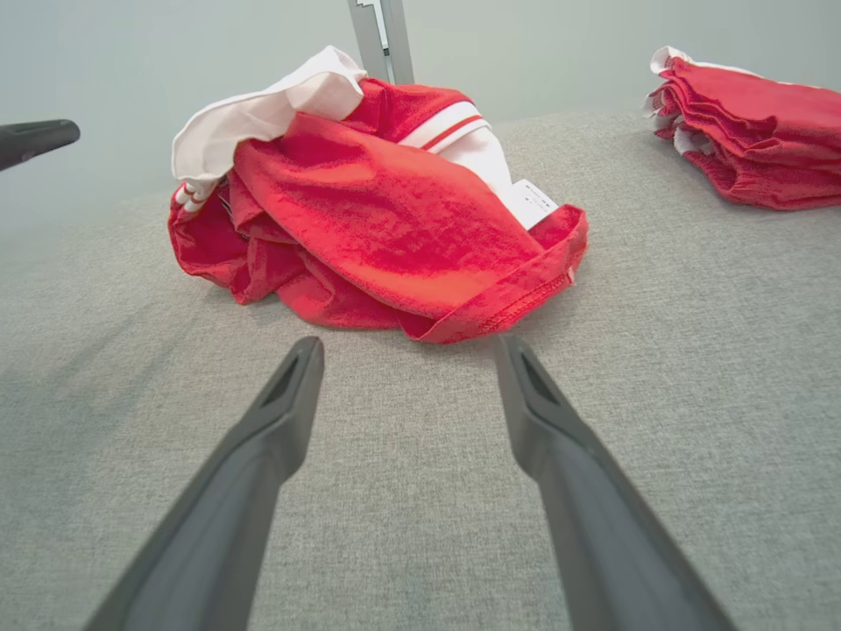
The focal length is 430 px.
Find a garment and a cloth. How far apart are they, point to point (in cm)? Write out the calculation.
Garment: pixel (345, 195), depth ≈ 21.0 cm
Cloth: pixel (797, 147), depth ≈ 21.8 cm
Gap across the image ≈ 23.7 cm
Depth gap = 21.8 - 21.0 = 0.8 cm
Distance = √(gap across the image² + depth gap²) = √(23.7² + 0.8²) = 23.7 cm
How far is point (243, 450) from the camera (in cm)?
7.6
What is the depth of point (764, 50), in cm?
64.7
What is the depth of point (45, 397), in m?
0.263
